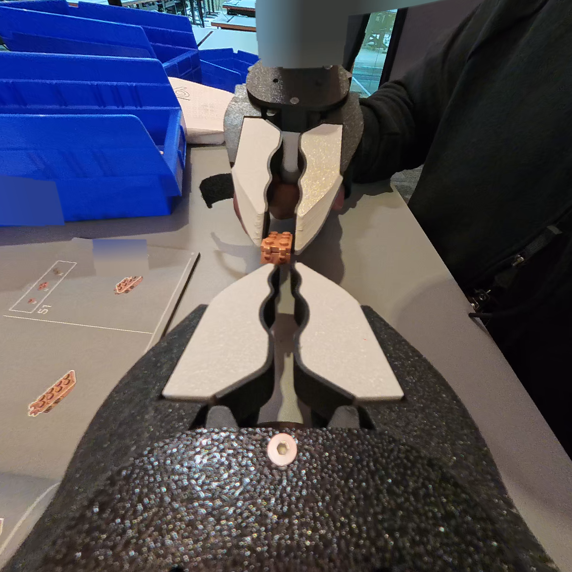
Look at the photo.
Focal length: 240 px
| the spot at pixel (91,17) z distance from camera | 0.543 m. |
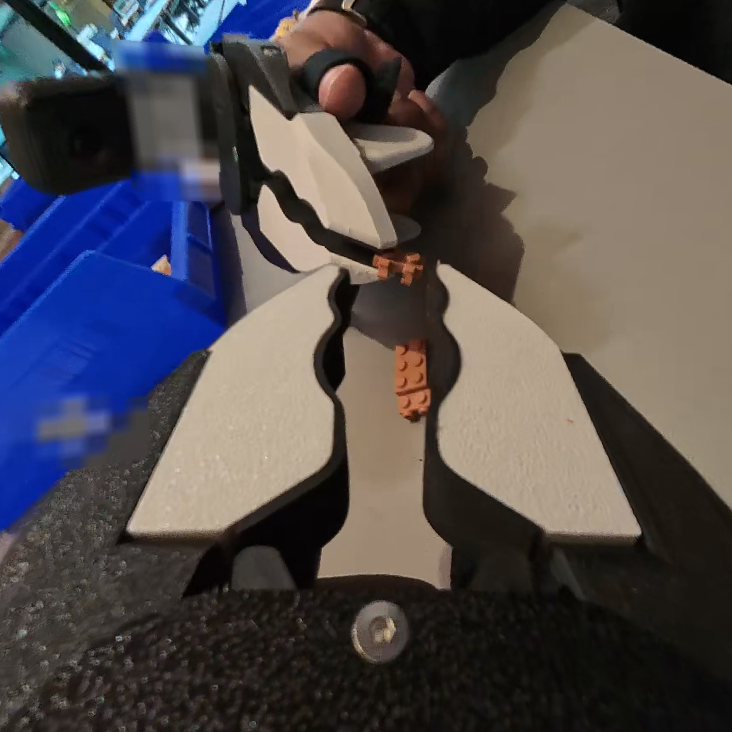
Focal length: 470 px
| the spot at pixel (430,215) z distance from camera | 0.258 m. |
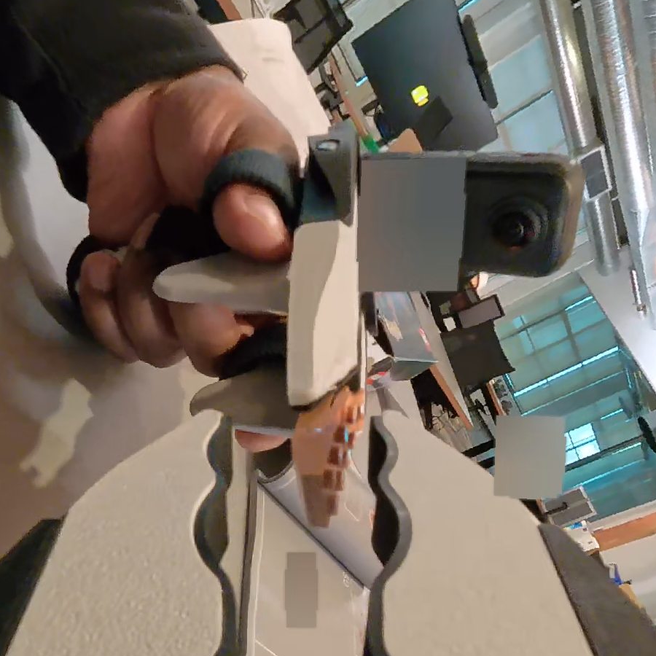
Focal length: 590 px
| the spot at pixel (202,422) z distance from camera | 0.117 m. |
